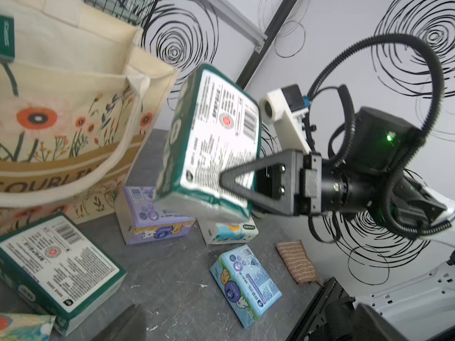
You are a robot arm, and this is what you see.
Q: Going by the picture, should the handle at pixel [26, 197] be shifted left or right to make it less off-centre?
A: Right
Q: If we want the handle at pixel [26, 197] and the purple pack at pixel [147, 223] less likely to touch, which way should the purple pack at pixel [147, 223] be nudged sideways in the picture, right or left?
A: Right
Q: From the camera's view, which side of the purple pack at pixel [147, 223], right or left, is farther from the gripper?
A: Left
